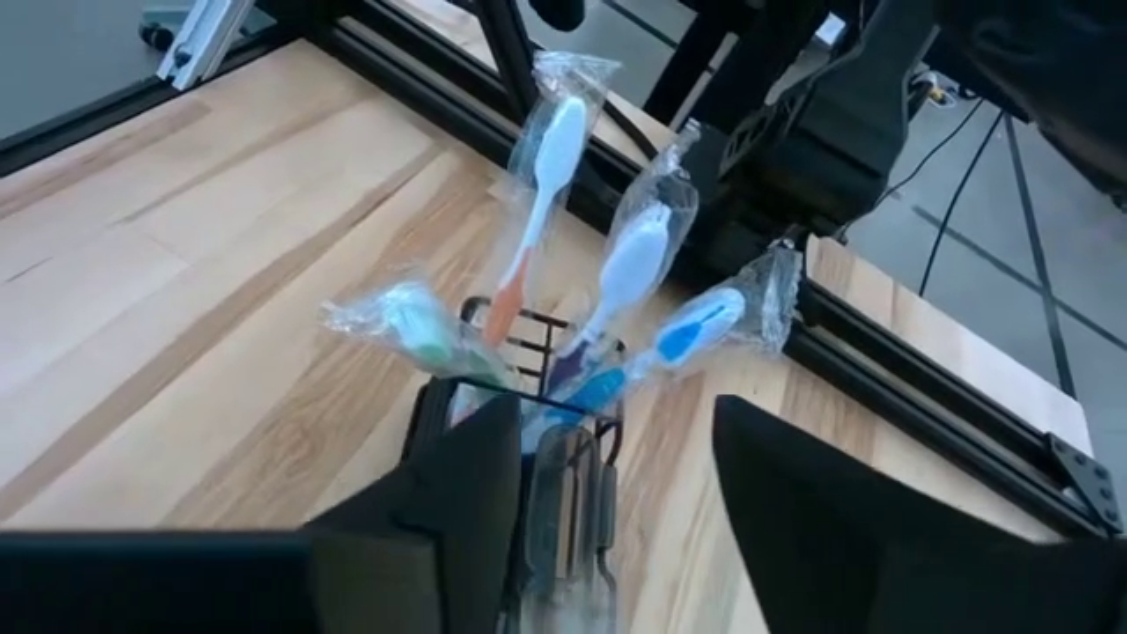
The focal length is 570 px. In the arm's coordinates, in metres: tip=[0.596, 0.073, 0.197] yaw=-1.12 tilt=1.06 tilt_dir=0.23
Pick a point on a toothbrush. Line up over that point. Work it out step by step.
Toothbrush: at (560, 143)
Spot straight below the gripper: (422, 610)
Error right in the image ≈ -0.004 m
Error up in the image ≈ 0.111 m
Image right, in the arm's axes = (cos(yaw), sin(yaw)) = (cos(-1.12), sin(-1.12)) = (0.436, -0.900)
Image up, in the arm's axes = (-sin(yaw), cos(yaw)) = (0.900, 0.436)
Move = error right × image right + error up × image up = -0.004 × (0.436, -0.900) + 0.111 × (0.900, 0.436) = (0.098, 0.052) m
New position = tip + move = (0.596, 0.073) + (0.098, 0.052) = (0.694, 0.125) m
Distance to move = √(0.098² + 0.052²) = 0.111 m
Lined up already (within 0.02 m)? 0.111 ≥ 0.02, so no
